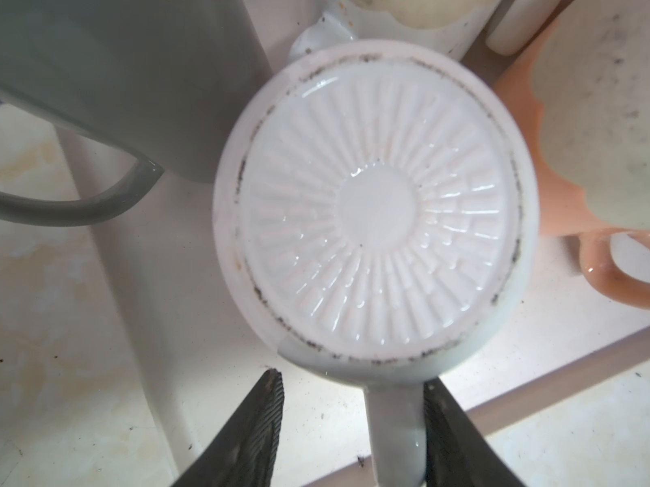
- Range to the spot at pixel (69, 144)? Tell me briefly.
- The spot at pixel (69, 144) sits 0.168 m from the camera.
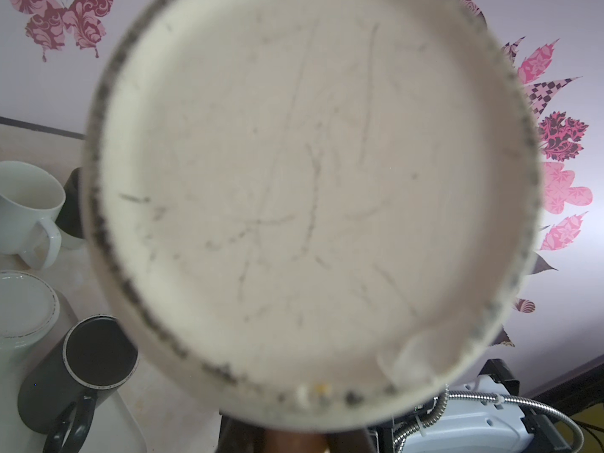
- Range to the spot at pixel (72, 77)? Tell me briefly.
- The spot at pixel (72, 77) sits 0.553 m from the camera.
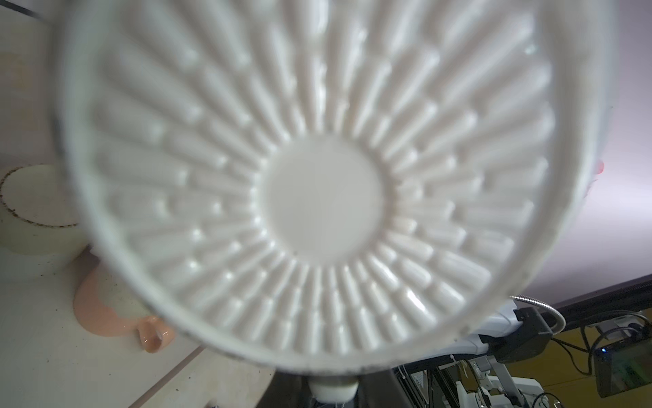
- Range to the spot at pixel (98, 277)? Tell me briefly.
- The spot at pixel (98, 277) sits 0.234 m from the camera.
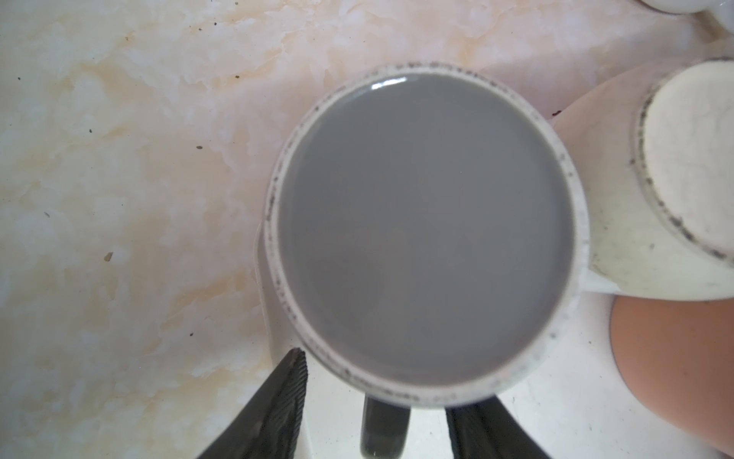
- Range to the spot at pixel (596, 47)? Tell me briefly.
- The spot at pixel (596, 47) sits 0.198 m from the camera.
